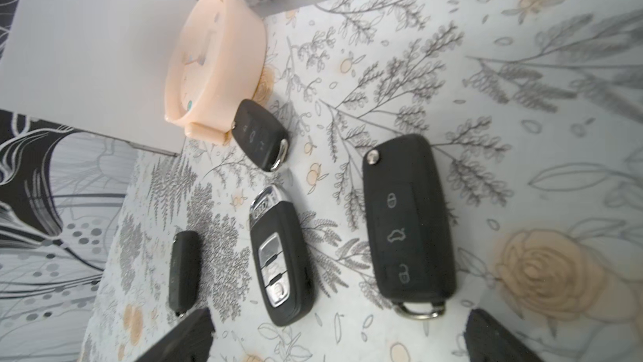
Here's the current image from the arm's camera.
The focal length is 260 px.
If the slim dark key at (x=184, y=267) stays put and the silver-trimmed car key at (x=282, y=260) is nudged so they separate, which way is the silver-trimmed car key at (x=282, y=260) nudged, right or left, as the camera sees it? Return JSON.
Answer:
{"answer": "right"}
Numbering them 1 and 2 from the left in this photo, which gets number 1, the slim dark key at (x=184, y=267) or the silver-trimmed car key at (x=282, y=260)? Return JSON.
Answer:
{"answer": "the slim dark key"}
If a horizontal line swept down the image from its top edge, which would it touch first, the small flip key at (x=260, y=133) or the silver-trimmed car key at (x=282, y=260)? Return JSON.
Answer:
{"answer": "the small flip key"}
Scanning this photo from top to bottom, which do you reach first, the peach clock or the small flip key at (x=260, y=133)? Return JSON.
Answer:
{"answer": "the peach clock"}
